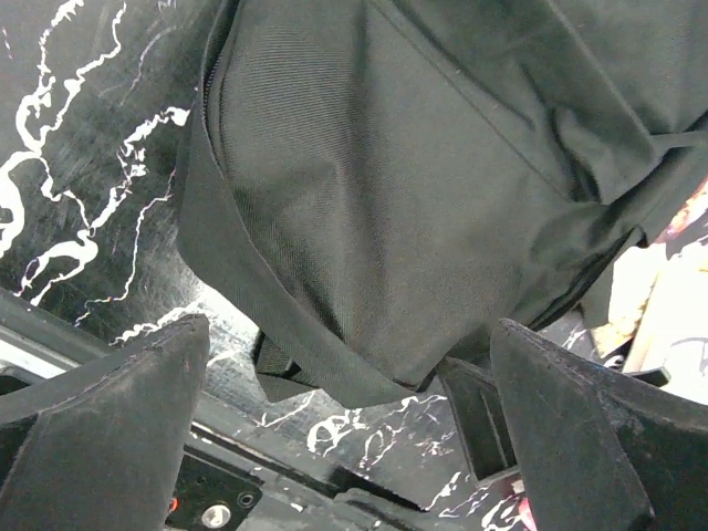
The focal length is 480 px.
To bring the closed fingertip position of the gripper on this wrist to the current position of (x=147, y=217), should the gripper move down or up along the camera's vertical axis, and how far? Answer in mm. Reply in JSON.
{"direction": "up", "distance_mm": 48}

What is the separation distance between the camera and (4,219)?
0.873ft

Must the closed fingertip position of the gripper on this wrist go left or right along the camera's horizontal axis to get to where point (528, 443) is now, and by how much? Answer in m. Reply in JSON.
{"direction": "right", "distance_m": 0.045}

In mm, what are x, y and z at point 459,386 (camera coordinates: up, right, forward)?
(-77, 67, 301)

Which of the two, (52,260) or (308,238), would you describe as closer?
(308,238)

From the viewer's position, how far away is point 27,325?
0.935 feet

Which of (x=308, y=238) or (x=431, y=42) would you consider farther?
(x=431, y=42)

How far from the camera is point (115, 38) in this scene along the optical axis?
0.256 m

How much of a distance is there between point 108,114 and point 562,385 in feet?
0.882

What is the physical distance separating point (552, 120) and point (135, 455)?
0.285 metres

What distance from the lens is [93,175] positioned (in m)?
0.272

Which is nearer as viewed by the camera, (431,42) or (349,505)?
(431,42)

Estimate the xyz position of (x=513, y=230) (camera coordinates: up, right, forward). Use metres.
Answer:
(0.023, 0.104, 0.310)

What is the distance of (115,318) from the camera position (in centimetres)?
29.8

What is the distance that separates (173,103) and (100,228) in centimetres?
8.5

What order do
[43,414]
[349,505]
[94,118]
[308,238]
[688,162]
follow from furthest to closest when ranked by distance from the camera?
[349,505]
[688,162]
[94,118]
[308,238]
[43,414]

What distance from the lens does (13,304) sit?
0.280 metres

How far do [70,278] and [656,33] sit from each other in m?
0.365

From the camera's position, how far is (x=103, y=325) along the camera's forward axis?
29.8 cm

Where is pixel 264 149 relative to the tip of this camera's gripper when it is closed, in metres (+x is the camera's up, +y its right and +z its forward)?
(0.069, -0.036, 0.057)

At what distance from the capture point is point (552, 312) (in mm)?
324

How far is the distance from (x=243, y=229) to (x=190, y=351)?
7.5 cm

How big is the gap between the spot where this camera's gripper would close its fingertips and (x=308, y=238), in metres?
0.083

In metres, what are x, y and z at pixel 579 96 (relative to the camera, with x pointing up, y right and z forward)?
(0.096, 0.129, 0.272)

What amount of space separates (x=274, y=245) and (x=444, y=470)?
11.47 inches

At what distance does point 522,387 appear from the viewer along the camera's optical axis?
0.398 ft

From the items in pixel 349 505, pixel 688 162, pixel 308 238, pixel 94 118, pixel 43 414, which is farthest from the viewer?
pixel 349 505
